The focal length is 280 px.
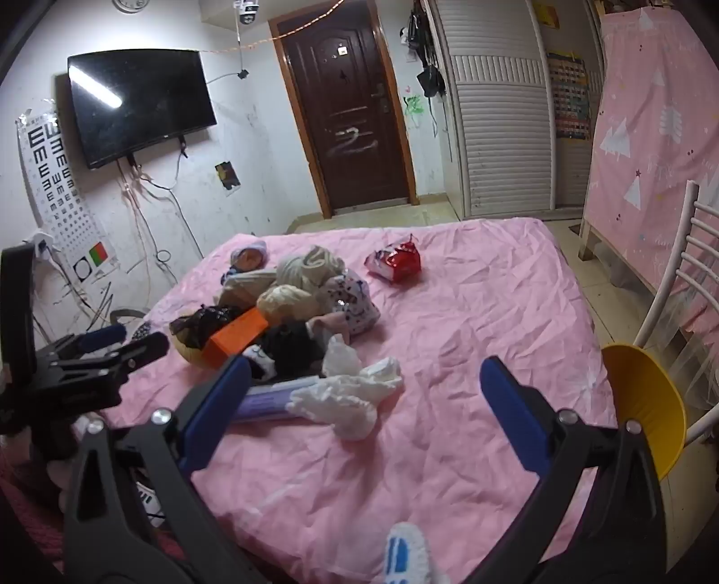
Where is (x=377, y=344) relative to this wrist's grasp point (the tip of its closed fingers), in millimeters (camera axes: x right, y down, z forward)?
(10, 15, 100)

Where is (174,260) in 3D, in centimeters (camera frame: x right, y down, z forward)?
(-90.3, -10.9, 109.2)

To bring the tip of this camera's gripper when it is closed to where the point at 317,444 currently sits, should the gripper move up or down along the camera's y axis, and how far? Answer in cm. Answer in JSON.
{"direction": "down", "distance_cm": 6.9}

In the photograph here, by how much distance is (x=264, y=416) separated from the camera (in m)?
0.172

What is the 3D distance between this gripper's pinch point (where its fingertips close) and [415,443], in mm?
73

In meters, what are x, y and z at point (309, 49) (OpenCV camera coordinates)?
(-0.459, -1.991, 1.689)

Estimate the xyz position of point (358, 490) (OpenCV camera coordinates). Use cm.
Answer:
(-0.3, 12.2, 13.0)

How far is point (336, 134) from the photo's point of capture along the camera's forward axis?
7.105ft

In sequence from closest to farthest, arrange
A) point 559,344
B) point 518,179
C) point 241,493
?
point 241,493 → point 559,344 → point 518,179

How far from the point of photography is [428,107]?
1902 millimetres

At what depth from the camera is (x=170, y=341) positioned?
287mm

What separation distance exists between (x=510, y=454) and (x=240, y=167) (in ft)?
6.840

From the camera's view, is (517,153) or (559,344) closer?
(559,344)

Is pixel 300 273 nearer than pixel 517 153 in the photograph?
Yes

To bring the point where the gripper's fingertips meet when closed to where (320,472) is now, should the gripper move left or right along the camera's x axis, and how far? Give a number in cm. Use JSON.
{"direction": "left", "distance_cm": 2.8}

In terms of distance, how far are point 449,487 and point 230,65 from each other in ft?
8.105

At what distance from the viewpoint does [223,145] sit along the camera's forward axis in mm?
1507

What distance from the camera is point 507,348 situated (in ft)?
0.619

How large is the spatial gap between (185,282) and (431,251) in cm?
40.9

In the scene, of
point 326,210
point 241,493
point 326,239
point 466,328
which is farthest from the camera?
point 326,210

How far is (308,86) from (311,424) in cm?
253.0

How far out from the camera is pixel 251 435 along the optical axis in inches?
6.71

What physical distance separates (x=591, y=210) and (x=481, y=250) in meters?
1.434

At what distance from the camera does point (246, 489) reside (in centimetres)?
13.3

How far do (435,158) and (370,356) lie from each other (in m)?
2.357

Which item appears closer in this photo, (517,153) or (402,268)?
(402,268)

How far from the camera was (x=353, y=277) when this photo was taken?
0.792ft
